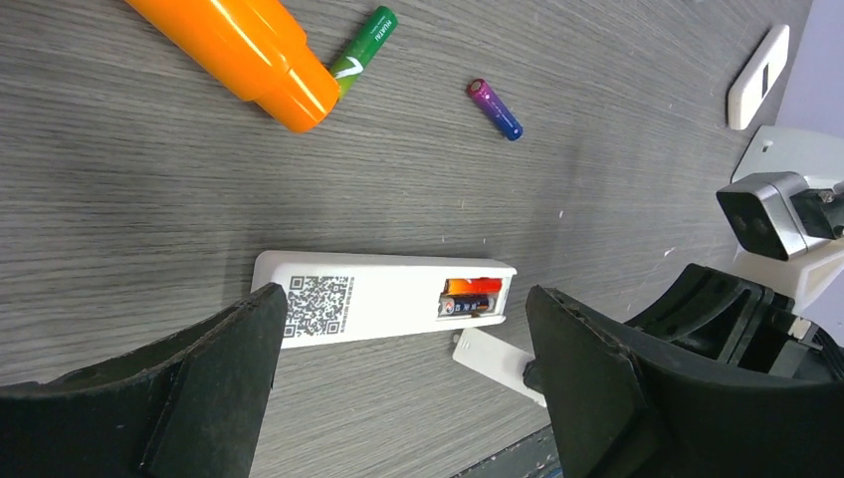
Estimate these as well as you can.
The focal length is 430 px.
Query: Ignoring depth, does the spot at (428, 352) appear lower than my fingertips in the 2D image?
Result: yes
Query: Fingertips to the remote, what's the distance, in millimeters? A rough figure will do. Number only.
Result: 45
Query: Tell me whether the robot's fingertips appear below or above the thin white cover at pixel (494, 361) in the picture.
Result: above
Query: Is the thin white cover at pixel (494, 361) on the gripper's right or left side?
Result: right
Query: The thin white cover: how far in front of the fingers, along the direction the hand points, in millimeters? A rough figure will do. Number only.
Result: 26
